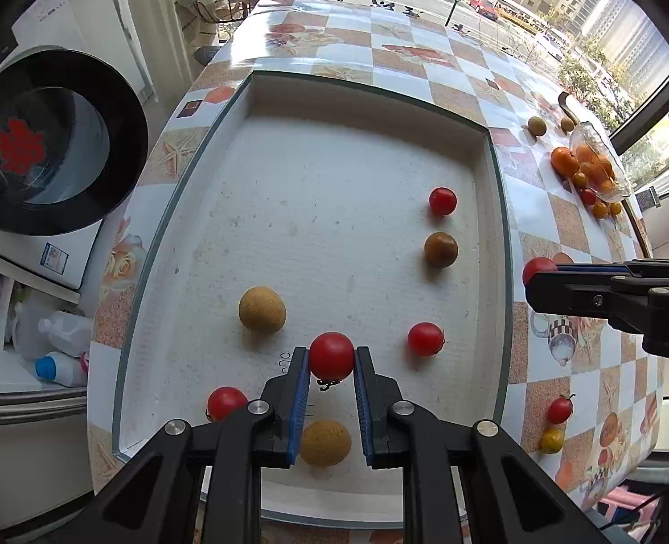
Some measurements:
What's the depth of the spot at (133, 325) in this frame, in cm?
11.6
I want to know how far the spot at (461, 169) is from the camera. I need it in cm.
20.9
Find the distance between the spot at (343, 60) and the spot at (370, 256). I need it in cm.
24.6
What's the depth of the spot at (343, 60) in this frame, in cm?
24.8
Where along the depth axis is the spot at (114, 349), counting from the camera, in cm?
13.8
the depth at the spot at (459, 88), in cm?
25.9
